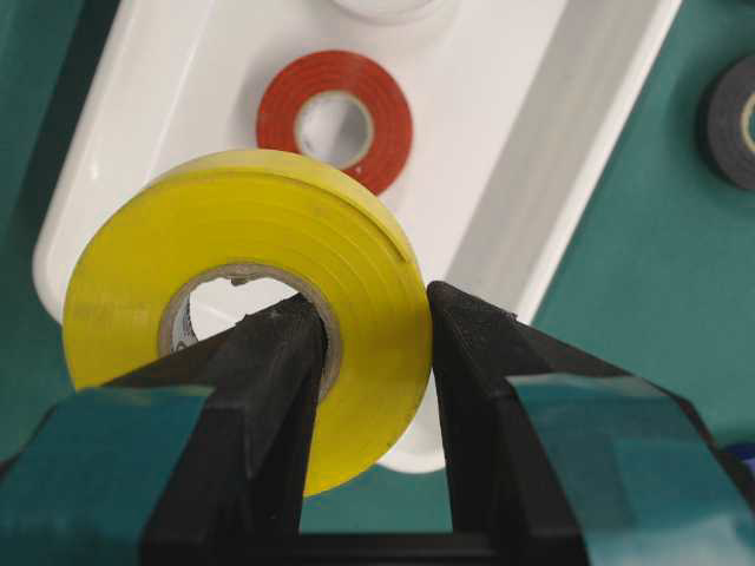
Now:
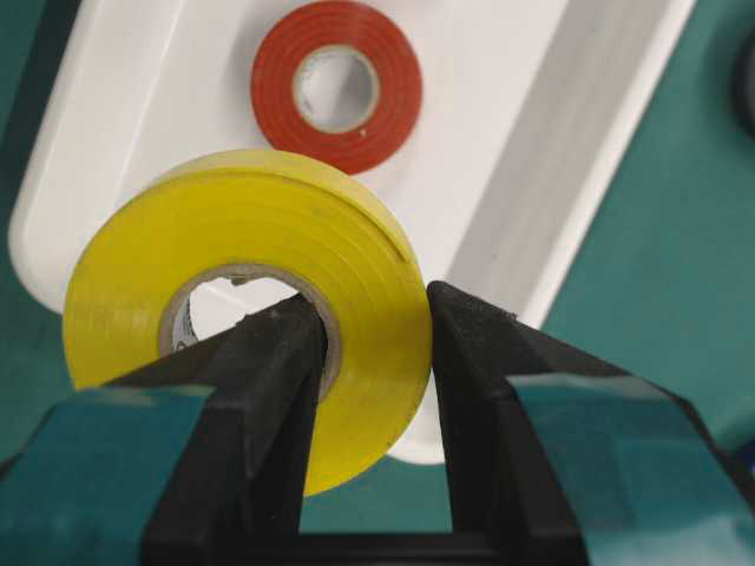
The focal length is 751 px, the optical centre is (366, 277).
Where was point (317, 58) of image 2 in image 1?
[317, 102]
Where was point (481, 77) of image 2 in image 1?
[467, 119]
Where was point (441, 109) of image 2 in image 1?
[430, 148]
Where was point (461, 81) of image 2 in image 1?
[448, 123]
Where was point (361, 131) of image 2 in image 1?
[357, 168]
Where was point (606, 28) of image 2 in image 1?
[580, 76]
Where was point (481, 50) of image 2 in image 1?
[467, 94]
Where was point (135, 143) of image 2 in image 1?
[149, 178]
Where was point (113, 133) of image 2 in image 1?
[130, 169]
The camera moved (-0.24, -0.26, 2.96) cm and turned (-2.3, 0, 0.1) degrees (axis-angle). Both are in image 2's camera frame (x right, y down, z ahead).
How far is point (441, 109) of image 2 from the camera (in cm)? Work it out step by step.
In image 1: (430, 148)
Lens distortion: small
With the camera's turn undone = (430, 148) rotated by (2.3, 0, -0.1) degrees = (430, 117)
Disparity in x = 430 - 441 = -11 px
Pixels from centre = 430 - 366 = 64 px
Depth = (focal length * move right - pixels from centre * move ahead) / disparity = (751 * (-0.24) - 64 * 2.96) / (-11) = (-180.24 - 189.44) / (-11) = -369.68 / (-11) = 33.6 cm
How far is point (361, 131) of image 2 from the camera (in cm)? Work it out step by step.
In image 1: (357, 168)
Lens distortion: small
With the camera's turn undone = (357, 168) rotated by (2.3, 0, -0.1) degrees = (357, 137)
Disparity in y = 137 - 131 = 6 px, too small to triangulate
Depth ≈ 32.3 cm
